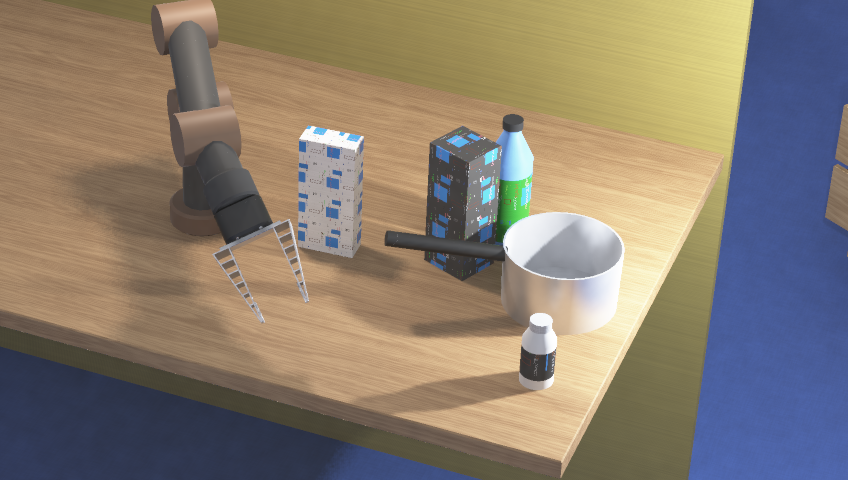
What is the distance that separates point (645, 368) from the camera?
148.70 inches

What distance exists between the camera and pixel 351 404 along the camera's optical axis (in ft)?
9.636

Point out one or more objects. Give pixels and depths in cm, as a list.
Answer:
- bottle [538,353]: 294.4 cm

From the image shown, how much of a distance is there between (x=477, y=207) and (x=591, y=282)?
0.679 ft

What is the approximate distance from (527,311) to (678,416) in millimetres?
806

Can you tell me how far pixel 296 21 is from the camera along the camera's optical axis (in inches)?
144.47

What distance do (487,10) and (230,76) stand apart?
17.60 inches

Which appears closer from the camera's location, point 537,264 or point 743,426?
point 537,264

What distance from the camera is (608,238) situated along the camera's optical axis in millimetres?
3149

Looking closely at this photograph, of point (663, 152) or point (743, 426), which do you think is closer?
point (663, 152)

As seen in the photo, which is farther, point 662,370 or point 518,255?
point 662,370

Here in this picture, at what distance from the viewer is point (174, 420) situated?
13.617ft

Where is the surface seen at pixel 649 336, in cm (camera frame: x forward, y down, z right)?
(373.9, 16.3, 38.0)

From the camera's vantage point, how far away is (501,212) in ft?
10.547

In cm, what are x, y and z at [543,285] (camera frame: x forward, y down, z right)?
(304.2, 6.2, 16.4)

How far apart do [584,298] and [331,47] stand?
82.5 centimetres

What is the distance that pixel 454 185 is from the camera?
3.111 metres

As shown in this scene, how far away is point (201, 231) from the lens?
3244mm
